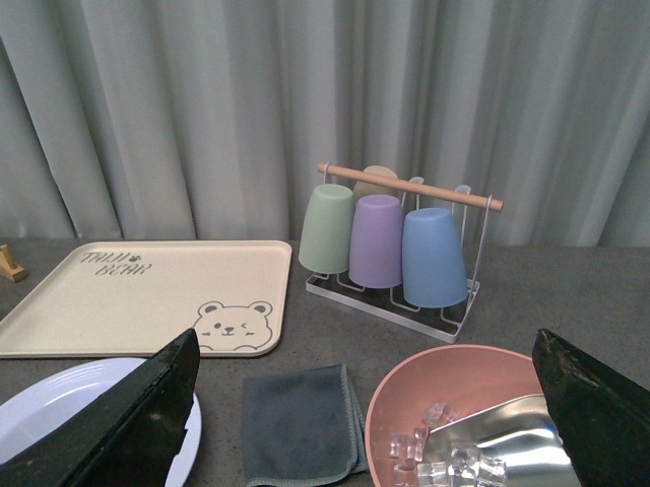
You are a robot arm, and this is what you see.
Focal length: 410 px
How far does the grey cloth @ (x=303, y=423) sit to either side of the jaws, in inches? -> 1.2 inches left
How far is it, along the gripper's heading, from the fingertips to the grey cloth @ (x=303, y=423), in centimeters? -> Roughly 18.8 centimeters
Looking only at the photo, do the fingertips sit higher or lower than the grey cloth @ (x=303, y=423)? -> Higher
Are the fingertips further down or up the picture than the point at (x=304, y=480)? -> Up
